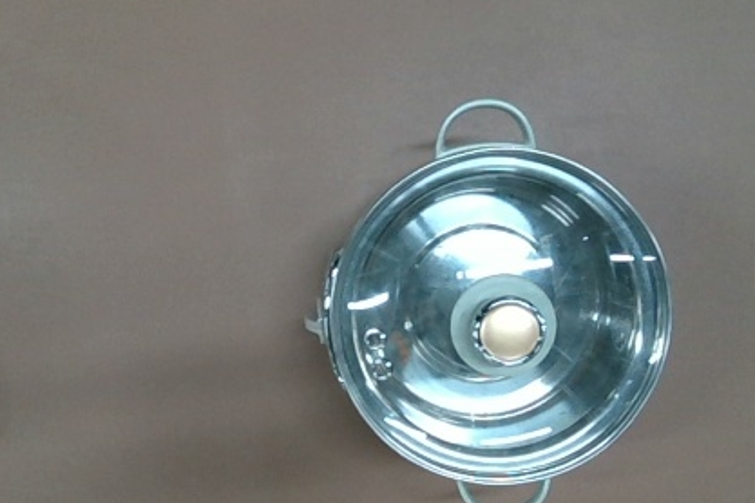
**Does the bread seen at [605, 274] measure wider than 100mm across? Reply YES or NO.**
The camera can't see the bread from here.

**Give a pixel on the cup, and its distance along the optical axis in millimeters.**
I can't tell, because I don't see any cup.

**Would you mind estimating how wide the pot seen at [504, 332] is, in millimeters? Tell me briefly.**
Probably around 243mm.

